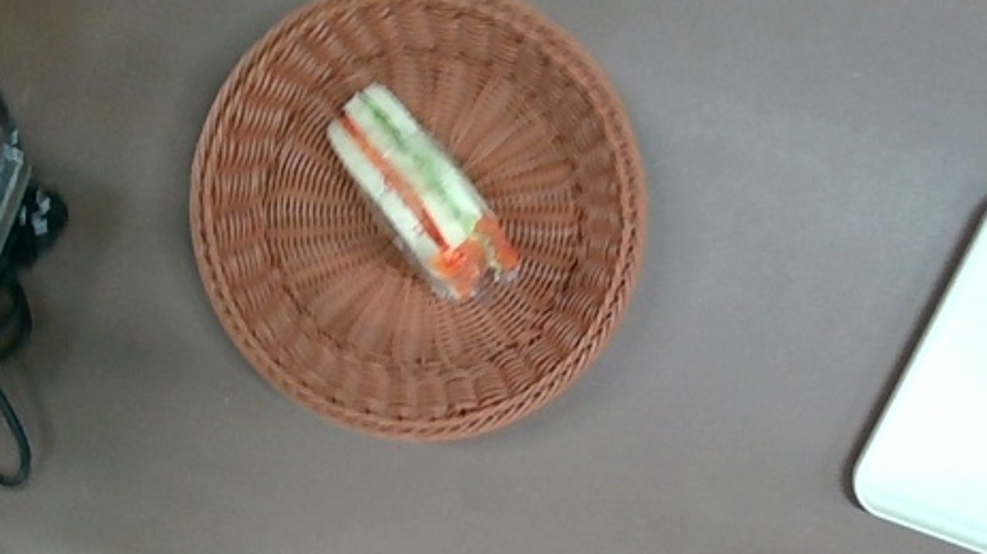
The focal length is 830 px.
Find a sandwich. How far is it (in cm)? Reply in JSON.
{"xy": [421, 192], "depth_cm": 48.1}
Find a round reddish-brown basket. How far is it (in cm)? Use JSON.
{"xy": [295, 275], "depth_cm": 58.3}
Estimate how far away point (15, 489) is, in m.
0.64
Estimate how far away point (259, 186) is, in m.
0.56
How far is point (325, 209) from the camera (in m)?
0.57
